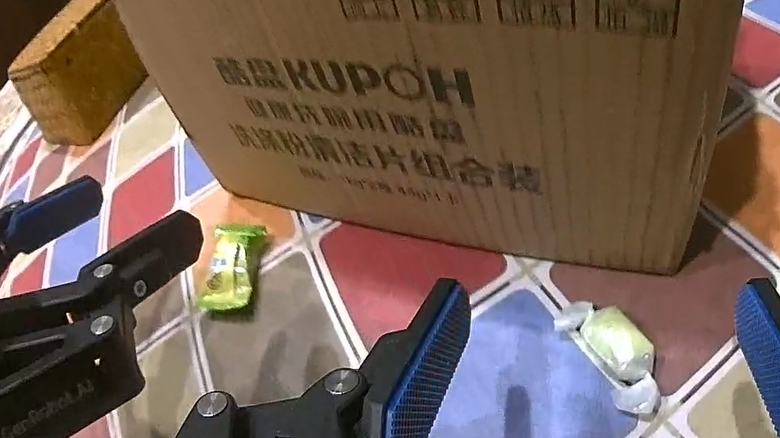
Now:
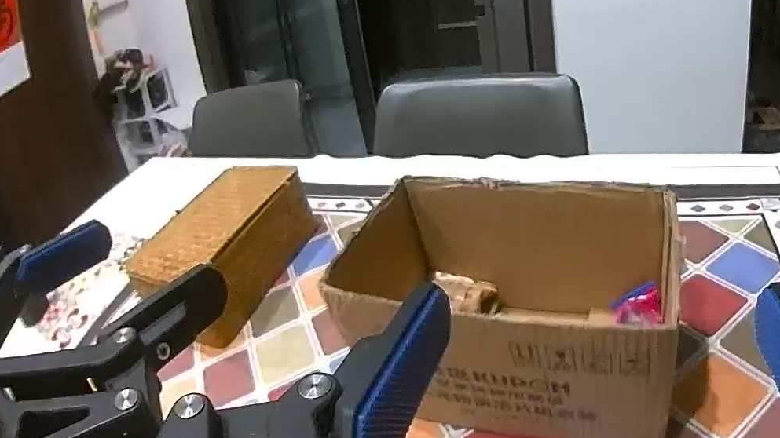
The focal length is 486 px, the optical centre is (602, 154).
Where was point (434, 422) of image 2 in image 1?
[286, 209]
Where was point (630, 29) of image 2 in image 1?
out of view
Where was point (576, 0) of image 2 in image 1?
out of view
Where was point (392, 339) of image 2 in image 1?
on the gripper
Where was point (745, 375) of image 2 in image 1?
out of view
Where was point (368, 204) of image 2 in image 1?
out of view
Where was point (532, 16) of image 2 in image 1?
out of view
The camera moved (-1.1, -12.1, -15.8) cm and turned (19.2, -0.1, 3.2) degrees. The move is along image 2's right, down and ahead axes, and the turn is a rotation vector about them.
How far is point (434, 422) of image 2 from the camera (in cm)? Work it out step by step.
Same point in image 1: (286, 209)
Lens distortion: too large to triangulate
Depth: about 33.5 cm
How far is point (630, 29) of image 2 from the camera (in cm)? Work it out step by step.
Same point in image 1: out of view, so can't triangulate
Depth: about 139.7 cm
